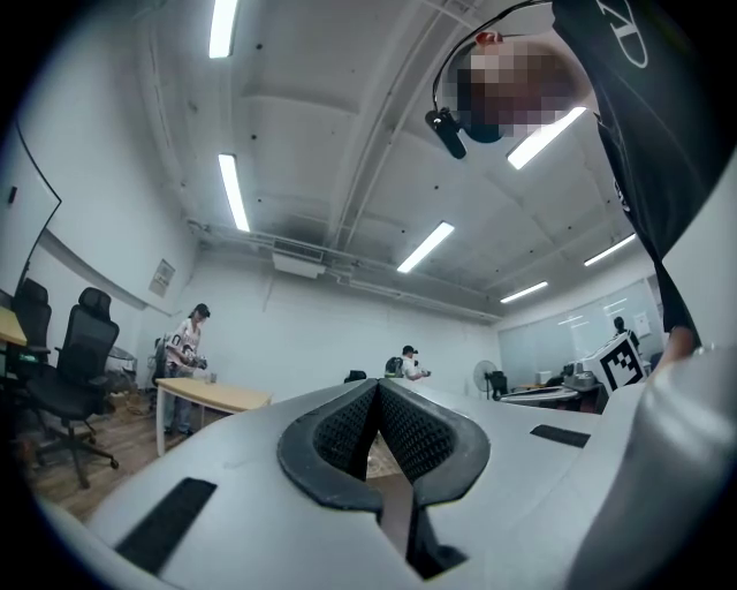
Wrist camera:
Point (237, 182) closer than 70 cm to the lens?
A) No
B) Yes
A) No
Which is at less depth: point (240, 217) or point (484, 310)?
A) point (240, 217)
B) point (484, 310)
A) point (240, 217)
In the actual world, point (408, 308) is how far from point (240, 217)?
A) 172 cm
B) 377 cm
B) 377 cm
Give me the range from the camera to point (408, 308).
A) 97 cm
B) 421 cm
C) 878 cm
D) 202 cm
B) 421 cm
Checking: how far is point (267, 176) from my camera right now?
A) 365 cm
B) 201 cm
C) 663 cm
B) 201 cm
What distance separates point (299, 197) from point (237, 182)?
A) 178 cm
B) 63 cm
C) 106 cm
D) 37 cm
C) 106 cm
So which is further, point (299, 197) or point (289, 163)?
A) point (299, 197)
B) point (289, 163)
A) point (299, 197)
